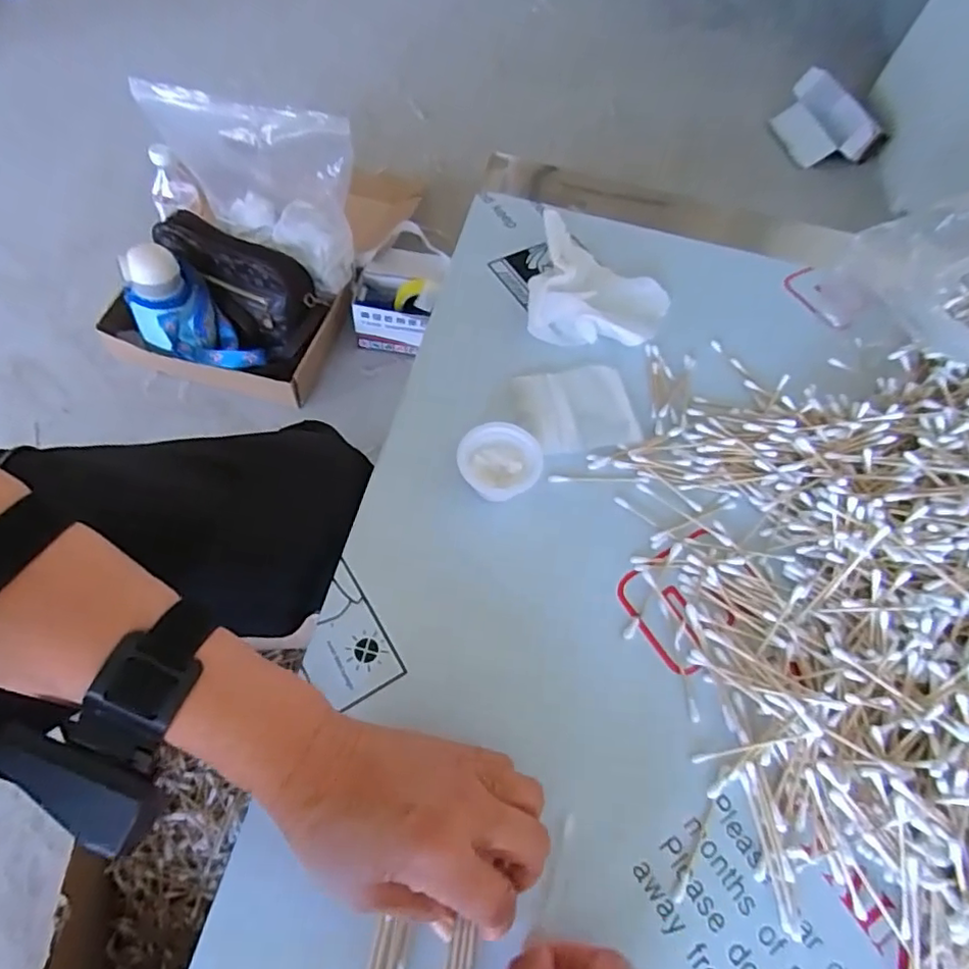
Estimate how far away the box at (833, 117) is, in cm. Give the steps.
Edges: (794, 85), (866, 157)
Physical span ≈ 25.0 cm
Span in pixels = √((866 - 794)² + (157 - 85)²) = 102 px
Focal length ≈ 600 px
Distance = focal length × physical span / span in pixels = 600 × 25.0 / 102 = 147.1 cm
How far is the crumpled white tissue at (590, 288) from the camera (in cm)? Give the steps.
Edges: (527, 303), (670, 302)
Physical span ≈ 11.8 cm
Span in pixels = √((670 - 527)² + (303 - 302)²) = 143 px
Distance = focal length × physical span / span in pixels = 600 × 11.8 / 143 = 49.5 cm
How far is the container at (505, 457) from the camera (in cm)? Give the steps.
Edges: (456, 462), (544, 462)
Physical span ≈ 5.9 cm
Span in pixels = 544 - 456 = 88 px
Distance = focal length × physical span / span in pixels = 600 × 5.9 / 88 = 40.2 cm
